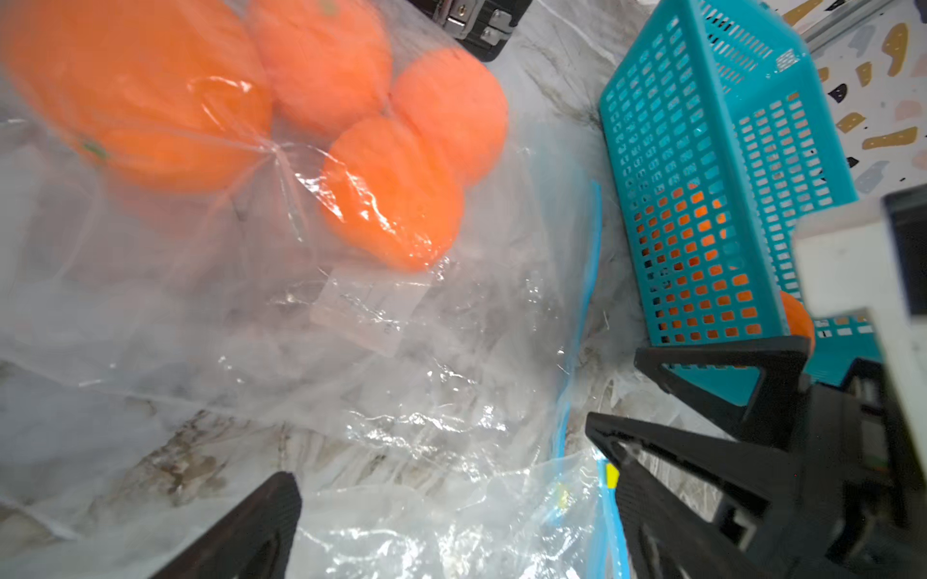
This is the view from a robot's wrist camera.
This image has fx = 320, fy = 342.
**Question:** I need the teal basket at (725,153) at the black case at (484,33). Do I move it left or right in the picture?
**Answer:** left

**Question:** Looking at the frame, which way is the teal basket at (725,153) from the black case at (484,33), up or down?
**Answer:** down

